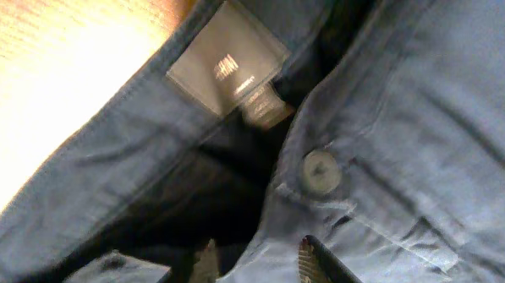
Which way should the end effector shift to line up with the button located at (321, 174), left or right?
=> Right
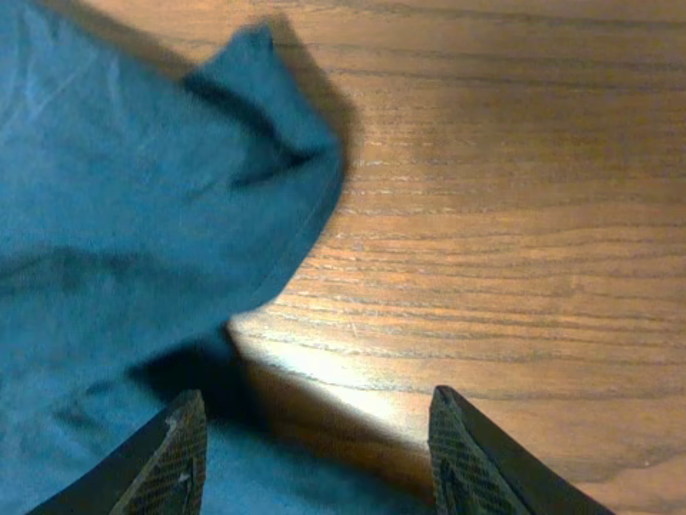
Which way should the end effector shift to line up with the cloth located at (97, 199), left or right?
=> Left
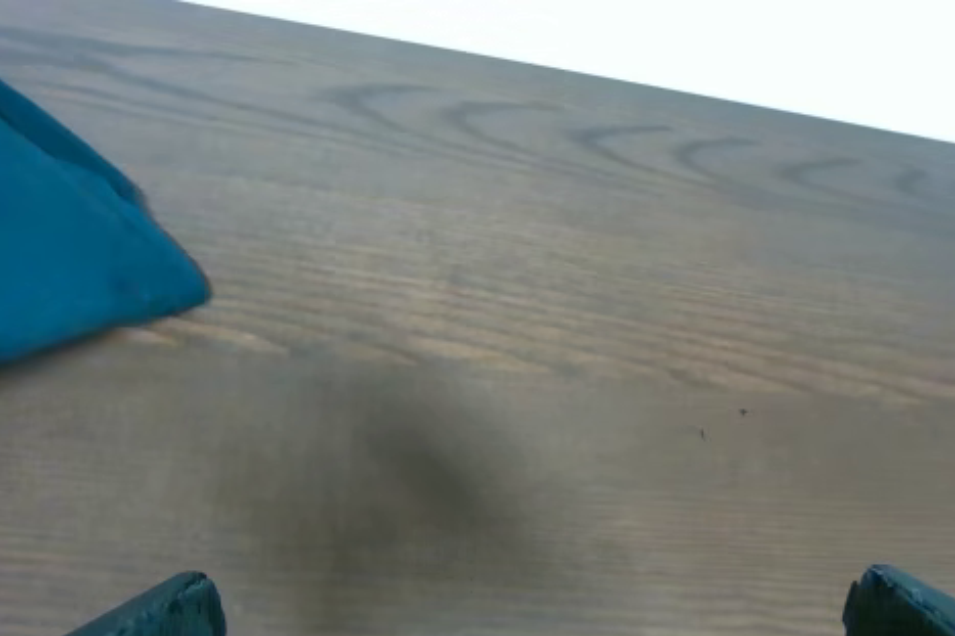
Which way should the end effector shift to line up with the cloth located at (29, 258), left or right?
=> Left
